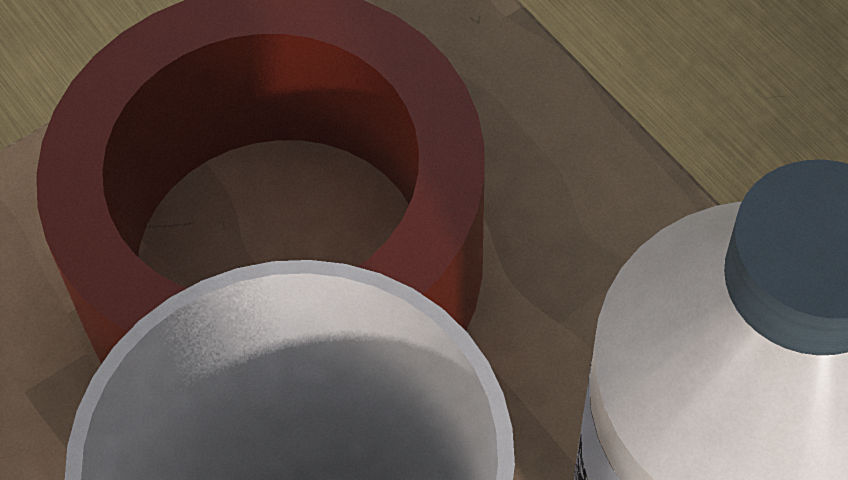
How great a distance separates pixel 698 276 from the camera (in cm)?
29.1

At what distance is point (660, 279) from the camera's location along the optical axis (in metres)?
0.30

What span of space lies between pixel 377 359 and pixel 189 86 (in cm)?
11.9

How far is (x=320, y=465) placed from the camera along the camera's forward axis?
377 mm

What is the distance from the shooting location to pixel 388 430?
1.169 feet

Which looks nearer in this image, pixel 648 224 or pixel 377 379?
pixel 377 379

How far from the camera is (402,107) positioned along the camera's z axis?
1.335 feet

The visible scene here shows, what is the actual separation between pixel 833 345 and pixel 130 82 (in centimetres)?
20.5

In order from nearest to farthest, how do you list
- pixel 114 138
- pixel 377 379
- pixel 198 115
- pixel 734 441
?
pixel 734 441 → pixel 377 379 → pixel 114 138 → pixel 198 115

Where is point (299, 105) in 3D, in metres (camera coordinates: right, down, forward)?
(-0.033, -0.036, 0.442)

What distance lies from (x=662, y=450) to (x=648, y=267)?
0.04 m

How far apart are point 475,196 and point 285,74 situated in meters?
0.07

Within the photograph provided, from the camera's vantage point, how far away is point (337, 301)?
1.064 ft

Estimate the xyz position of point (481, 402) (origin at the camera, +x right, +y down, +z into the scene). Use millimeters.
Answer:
(11, 30, 309)

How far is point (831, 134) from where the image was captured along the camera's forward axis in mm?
1204

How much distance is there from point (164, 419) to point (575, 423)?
0.12 metres

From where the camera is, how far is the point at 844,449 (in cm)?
28.3

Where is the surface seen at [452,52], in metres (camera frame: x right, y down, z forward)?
(0.008, -0.053, 0.471)

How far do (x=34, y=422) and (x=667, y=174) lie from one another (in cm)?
17.9

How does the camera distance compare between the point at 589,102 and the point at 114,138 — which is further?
the point at 589,102

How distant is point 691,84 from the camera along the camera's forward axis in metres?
1.23

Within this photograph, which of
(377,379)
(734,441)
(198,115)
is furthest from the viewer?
(198,115)

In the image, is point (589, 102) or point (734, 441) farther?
point (589, 102)
